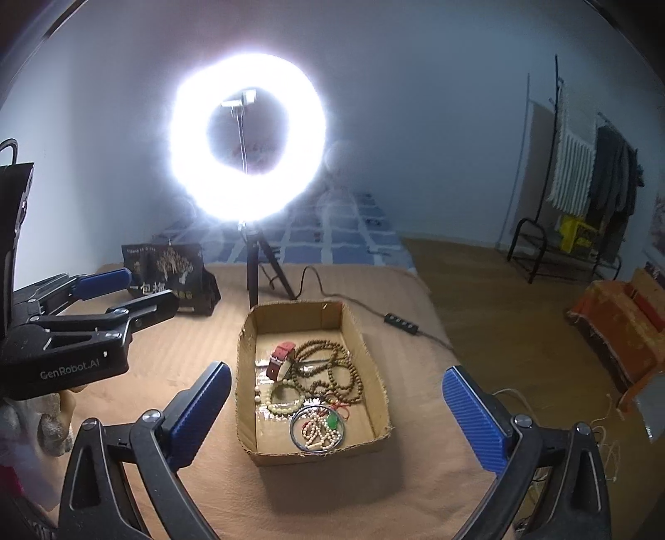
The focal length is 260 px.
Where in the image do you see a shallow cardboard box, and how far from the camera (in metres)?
[244,374], 0.327 metres

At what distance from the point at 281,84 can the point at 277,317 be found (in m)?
0.381

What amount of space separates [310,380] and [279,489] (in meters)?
0.175

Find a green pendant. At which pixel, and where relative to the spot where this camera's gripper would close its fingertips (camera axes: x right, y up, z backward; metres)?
(331, 420), offset (-0.005, -0.139, -0.180)

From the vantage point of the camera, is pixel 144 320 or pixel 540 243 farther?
pixel 540 243

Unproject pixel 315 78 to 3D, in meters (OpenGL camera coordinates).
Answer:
(-0.118, 1.292, -1.170)

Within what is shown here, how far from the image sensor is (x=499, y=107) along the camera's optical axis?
119.4 centimetres

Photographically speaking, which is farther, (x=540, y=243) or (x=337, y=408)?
(x=540, y=243)

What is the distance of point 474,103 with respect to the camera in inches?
47.76

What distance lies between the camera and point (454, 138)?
1381mm

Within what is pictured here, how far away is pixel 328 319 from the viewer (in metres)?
0.462

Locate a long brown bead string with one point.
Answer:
(333, 365)

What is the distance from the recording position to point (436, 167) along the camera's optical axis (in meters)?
1.518

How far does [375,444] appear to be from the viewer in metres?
0.244

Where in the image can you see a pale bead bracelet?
[285,400]

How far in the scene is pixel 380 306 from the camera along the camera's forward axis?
548 millimetres

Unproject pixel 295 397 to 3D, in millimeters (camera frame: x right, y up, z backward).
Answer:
(-57, -157, -345)

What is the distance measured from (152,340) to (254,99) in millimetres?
468

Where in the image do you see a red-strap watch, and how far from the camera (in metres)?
(283,359), 0.337 metres

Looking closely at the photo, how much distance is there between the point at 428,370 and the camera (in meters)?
0.403

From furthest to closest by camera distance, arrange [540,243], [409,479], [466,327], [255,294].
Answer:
[540,243] → [466,327] → [255,294] → [409,479]

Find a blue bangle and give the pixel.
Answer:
(292, 428)

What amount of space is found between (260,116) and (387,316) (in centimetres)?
43.0
